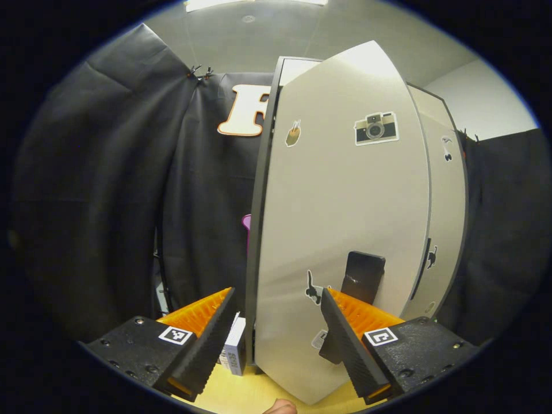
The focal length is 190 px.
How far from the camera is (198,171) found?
66.1 centimetres

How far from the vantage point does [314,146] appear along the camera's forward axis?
0.729 feet

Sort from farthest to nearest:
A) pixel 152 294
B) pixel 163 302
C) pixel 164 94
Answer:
pixel 163 302
pixel 152 294
pixel 164 94

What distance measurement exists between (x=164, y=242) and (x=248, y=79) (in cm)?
88.3

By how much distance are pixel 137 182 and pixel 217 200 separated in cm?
31.2

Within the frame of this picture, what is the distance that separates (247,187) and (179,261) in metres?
0.431

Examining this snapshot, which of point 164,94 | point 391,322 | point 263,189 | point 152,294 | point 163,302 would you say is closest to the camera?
point 391,322

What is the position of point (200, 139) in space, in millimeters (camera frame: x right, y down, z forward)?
(-308, -314, 662)

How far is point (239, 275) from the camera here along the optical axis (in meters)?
0.679

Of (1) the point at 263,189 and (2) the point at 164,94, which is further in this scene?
(2) the point at 164,94

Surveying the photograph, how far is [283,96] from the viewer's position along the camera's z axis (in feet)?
0.998

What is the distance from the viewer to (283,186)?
0.270 metres

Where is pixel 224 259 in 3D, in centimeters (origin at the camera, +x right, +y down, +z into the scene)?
(-20.3, 23.3, 67.4)

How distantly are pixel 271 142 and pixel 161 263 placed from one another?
0.670m

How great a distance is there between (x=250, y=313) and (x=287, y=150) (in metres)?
0.352

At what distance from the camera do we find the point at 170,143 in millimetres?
587

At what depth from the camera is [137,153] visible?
0.437 m

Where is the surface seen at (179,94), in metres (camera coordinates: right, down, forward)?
(-0.413, -0.542, 0.559)

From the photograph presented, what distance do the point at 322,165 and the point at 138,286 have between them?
2.286ft

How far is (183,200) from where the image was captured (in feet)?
2.129

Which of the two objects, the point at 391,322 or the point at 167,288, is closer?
the point at 391,322

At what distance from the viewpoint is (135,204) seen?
0.465m

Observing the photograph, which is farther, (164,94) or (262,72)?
(262,72)
